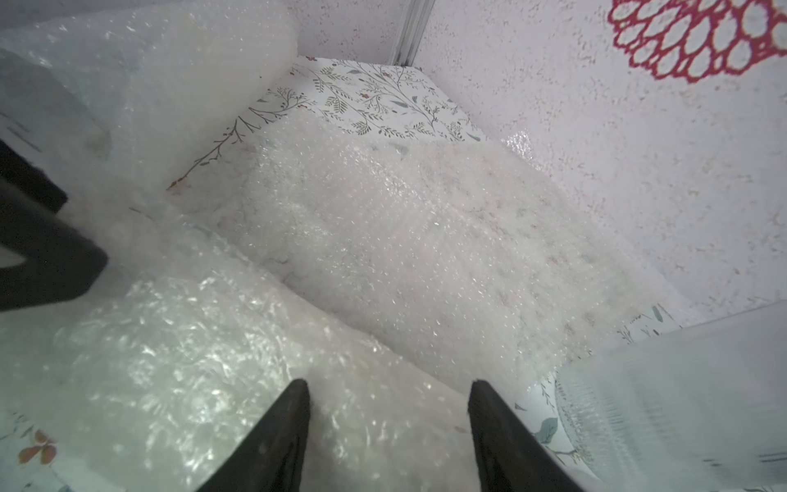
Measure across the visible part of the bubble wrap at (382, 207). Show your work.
Actual size ~ 40.2 cm
Opposite edges: (267, 126), (585, 351)
Size in pixels = sqrt((585 - 267)**2 + (351 - 126)**2) = 390 px
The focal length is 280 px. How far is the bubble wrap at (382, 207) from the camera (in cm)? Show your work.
Depth = focal length * actual size / size in pixels = 280 * 40.2 / 390 = 28.9 cm
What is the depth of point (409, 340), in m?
0.216
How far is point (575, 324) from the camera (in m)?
0.287
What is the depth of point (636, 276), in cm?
37.6
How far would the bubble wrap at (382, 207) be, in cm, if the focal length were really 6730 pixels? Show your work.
Depth = focal length * actual size / size in pixels = 6730 * 40.2 / 390 = 693.7 cm
